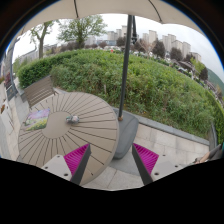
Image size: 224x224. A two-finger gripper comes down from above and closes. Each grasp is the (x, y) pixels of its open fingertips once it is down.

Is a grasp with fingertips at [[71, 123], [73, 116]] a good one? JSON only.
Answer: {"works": true}

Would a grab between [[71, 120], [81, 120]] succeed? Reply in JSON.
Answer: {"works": false, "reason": "finger_hits_object"}

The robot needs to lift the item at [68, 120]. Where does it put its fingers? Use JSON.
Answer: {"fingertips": [[71, 124], [74, 115]]}

